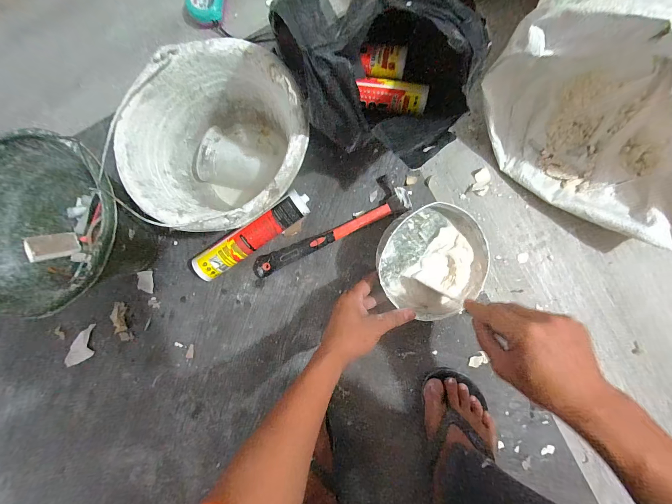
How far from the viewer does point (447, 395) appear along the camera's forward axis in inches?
18.44

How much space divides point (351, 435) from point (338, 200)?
0.408 m

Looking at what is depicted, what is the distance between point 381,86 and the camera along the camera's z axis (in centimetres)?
47.4

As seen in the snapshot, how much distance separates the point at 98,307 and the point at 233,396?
298 millimetres

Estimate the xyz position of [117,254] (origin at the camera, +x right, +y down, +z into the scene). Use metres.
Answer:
(-0.384, 0.005, 0.512)

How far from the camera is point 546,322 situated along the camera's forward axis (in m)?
0.289

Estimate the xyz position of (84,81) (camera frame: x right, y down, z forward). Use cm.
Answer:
(-47.4, -32.1, 55.1)

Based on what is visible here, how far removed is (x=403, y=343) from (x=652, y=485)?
302mm

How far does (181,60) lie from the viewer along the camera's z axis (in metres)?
0.379

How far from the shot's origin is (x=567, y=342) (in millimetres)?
287

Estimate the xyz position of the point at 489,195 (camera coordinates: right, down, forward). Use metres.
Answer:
(0.263, -0.096, 0.501)

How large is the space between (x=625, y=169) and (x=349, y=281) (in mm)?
484

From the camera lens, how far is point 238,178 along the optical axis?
47.6 cm

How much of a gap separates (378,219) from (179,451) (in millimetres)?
552

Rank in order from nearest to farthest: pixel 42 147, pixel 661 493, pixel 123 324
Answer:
pixel 661 493
pixel 42 147
pixel 123 324

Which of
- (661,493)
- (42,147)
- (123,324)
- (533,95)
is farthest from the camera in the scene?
(123,324)

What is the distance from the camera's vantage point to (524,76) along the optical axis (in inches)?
17.54

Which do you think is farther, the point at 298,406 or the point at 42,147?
the point at 42,147

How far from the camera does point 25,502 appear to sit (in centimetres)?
56.8

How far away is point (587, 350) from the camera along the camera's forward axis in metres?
0.289

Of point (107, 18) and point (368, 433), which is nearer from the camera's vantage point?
point (368, 433)

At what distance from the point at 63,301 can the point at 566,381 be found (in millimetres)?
585
